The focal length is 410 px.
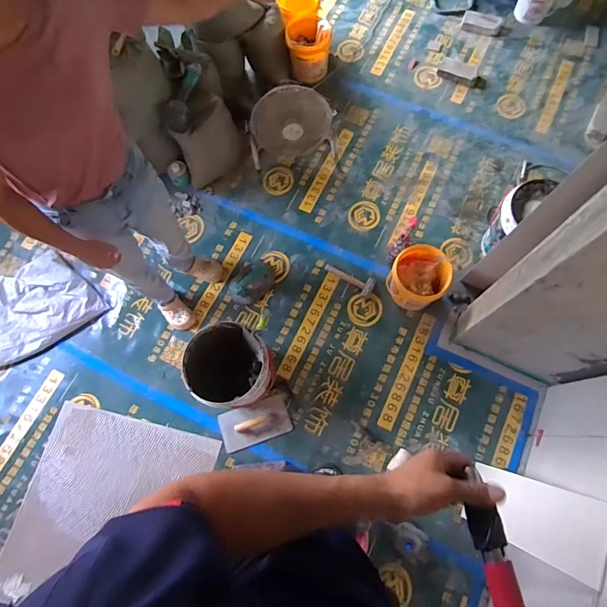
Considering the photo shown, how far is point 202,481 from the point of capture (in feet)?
1.38

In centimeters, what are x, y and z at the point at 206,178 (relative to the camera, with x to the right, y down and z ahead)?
(-49.5, -64.2, 208.6)

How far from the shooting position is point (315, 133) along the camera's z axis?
2009mm

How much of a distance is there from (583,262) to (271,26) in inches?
75.67

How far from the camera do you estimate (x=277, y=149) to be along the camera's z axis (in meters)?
2.05

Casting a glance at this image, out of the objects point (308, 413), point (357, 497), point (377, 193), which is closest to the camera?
point (357, 497)

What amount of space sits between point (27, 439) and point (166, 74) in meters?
1.70

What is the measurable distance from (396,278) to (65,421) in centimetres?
134.9

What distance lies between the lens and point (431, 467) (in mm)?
456

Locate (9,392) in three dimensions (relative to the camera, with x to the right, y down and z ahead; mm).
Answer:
(-1248, 376, 1773)

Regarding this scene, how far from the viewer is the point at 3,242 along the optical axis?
2.03m

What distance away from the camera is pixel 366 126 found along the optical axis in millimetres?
2187

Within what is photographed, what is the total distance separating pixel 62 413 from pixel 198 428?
0.54m

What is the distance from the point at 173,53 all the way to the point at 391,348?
5.405ft

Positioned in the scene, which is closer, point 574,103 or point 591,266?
point 591,266

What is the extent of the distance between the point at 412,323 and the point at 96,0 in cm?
155.6

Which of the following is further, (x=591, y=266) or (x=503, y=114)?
(x=503, y=114)

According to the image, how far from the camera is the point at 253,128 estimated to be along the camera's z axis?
196.0 centimetres

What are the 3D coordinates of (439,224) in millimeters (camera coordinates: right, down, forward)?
(673, -389, 1976)

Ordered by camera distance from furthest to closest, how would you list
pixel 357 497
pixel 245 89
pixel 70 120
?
pixel 245 89, pixel 70 120, pixel 357 497

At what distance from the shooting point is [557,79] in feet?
6.96

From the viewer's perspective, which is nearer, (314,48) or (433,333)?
(433,333)

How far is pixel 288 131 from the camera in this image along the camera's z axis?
75.39 inches
